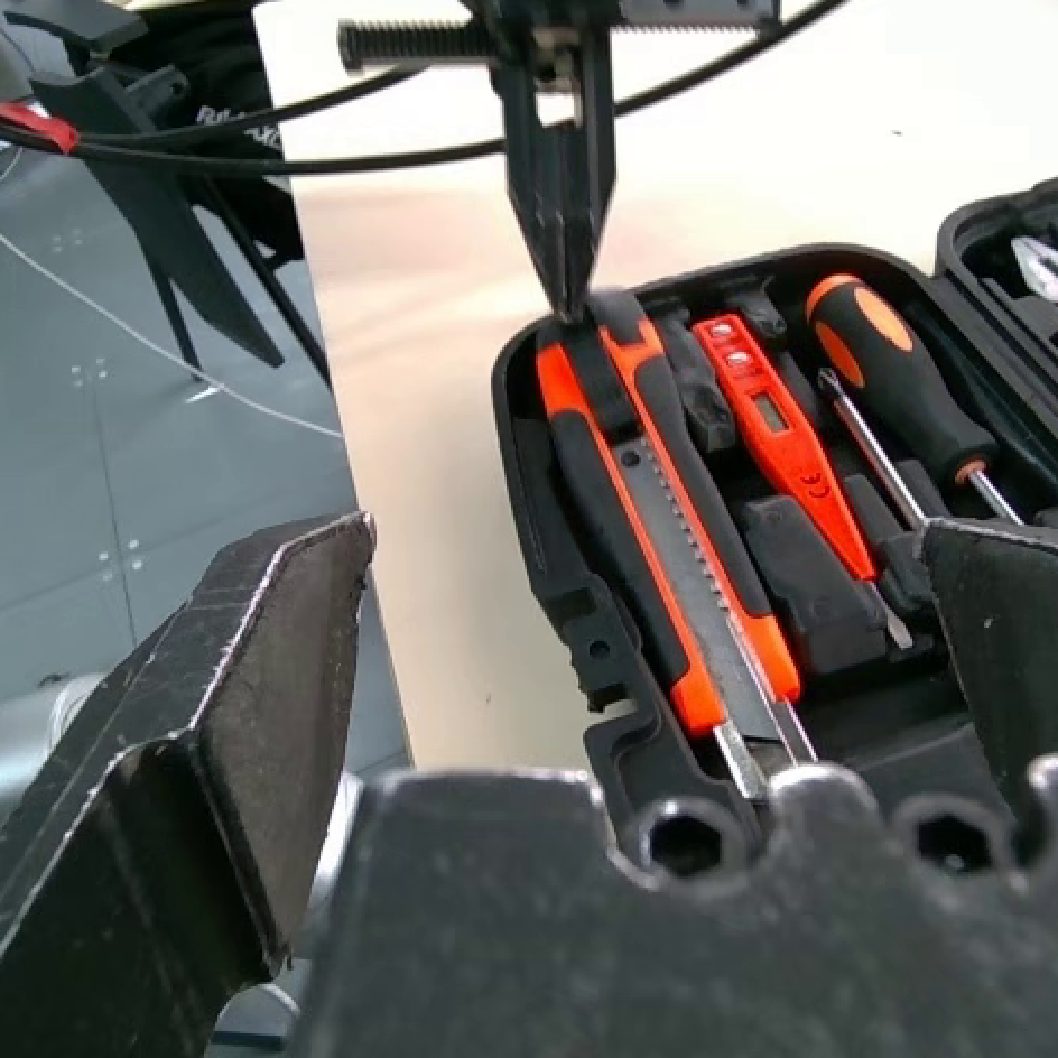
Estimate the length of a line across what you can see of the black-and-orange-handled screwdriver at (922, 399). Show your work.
True size ≈ 1.9 cm
Edges: (891, 429), (942, 382)
Apparent size = √((942 − 891)² + (429 − 382)²) = 69 px
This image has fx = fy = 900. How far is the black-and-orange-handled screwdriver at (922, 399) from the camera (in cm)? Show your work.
Depth = focal length × true size ÷ apparent size = 900 × 1.9 ÷ 69 = 24.8 cm
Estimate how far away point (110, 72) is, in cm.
89.9
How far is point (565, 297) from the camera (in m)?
0.26
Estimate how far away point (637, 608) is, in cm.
21.6
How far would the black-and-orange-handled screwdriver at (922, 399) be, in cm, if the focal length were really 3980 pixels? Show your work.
Depth = focal length × true size ÷ apparent size = 3980 × 1.9 ÷ 69 = 109.6 cm
